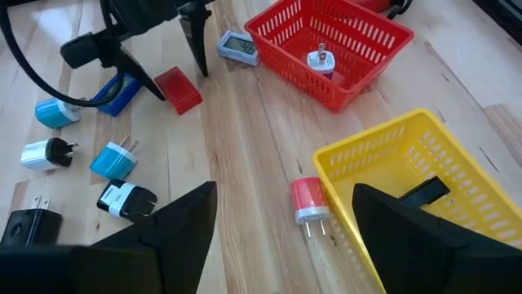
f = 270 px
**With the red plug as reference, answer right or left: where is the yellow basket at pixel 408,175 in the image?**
right

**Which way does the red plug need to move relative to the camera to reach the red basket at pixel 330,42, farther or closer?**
farther

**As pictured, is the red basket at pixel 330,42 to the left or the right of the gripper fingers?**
right

